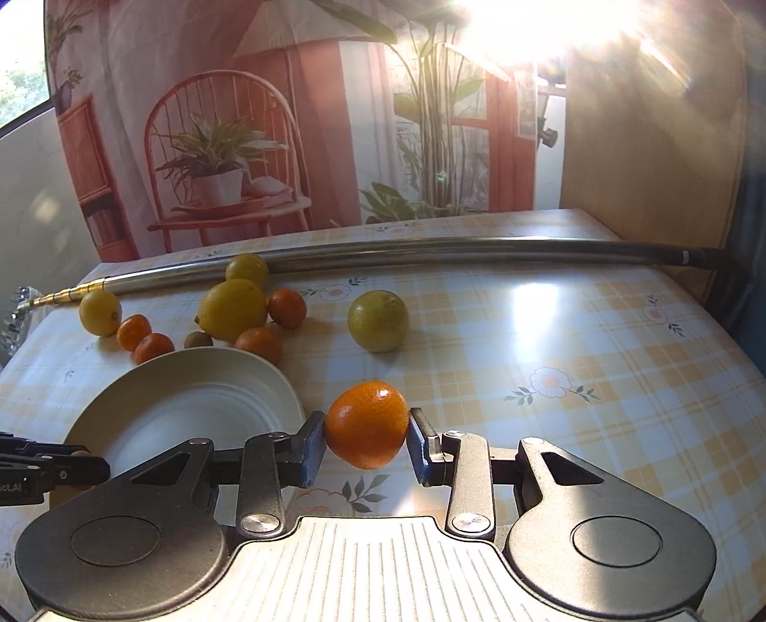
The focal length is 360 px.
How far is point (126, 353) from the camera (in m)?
0.32
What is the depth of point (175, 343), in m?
0.32
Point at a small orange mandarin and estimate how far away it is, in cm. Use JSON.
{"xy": [367, 423], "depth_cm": 12.5}
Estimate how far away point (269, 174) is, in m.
0.73
